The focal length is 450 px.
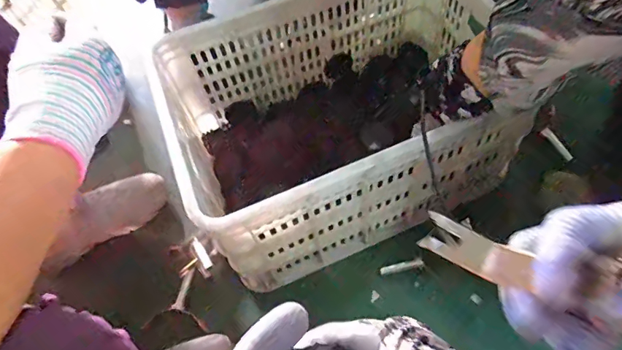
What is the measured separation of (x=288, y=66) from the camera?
837 millimetres

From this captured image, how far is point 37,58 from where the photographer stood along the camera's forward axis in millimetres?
362

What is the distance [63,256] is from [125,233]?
10.0 cm

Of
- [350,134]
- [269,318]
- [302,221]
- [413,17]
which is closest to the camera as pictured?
[269,318]

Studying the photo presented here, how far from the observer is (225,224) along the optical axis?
0.54m

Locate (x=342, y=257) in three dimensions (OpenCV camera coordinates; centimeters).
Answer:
(5.4, 13.9, 77.9)

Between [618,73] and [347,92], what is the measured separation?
1.830ft

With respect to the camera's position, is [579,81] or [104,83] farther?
[579,81]

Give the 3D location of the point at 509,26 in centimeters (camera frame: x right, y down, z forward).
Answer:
(20.5, -15.2, 44.5)

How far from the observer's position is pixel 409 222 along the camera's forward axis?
0.77m

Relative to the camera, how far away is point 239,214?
54.3cm

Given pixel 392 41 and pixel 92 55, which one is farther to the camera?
pixel 392 41

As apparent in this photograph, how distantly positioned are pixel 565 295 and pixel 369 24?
713mm

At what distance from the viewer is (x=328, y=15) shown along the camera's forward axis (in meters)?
0.78

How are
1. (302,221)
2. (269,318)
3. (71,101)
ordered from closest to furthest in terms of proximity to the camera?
1. (269,318)
2. (71,101)
3. (302,221)

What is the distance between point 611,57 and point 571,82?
0.05 metres

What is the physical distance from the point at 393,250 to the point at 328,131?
0.30m

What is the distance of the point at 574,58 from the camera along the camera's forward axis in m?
0.42

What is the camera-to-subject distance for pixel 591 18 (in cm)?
37.6

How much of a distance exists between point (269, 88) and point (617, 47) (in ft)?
1.95

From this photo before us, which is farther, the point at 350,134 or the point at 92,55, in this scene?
the point at 350,134

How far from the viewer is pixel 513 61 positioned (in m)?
0.45

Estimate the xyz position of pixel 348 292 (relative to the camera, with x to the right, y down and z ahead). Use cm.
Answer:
(6.6, 19.9, 78.7)
